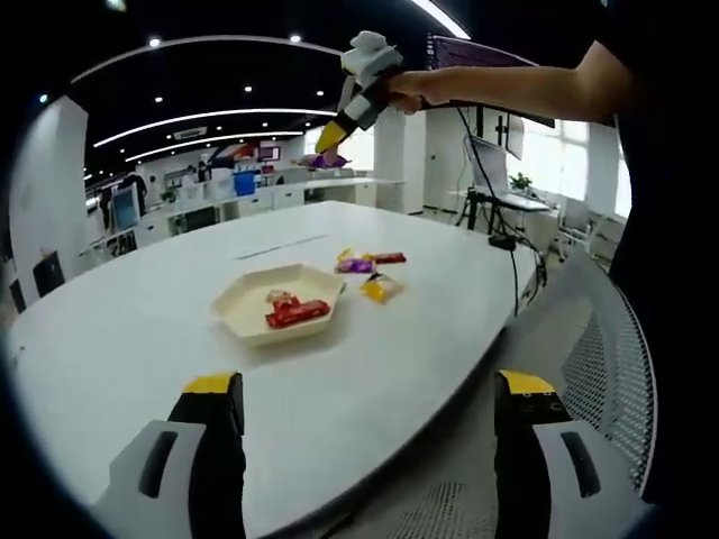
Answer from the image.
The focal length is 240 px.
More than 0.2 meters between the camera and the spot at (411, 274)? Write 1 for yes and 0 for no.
1
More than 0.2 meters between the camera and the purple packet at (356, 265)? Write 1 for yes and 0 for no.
1
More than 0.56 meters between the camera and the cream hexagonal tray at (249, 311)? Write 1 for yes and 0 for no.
0
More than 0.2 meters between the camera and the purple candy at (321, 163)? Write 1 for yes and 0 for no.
1
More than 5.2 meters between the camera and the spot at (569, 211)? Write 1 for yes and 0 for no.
0
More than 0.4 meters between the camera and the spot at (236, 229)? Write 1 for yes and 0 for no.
1
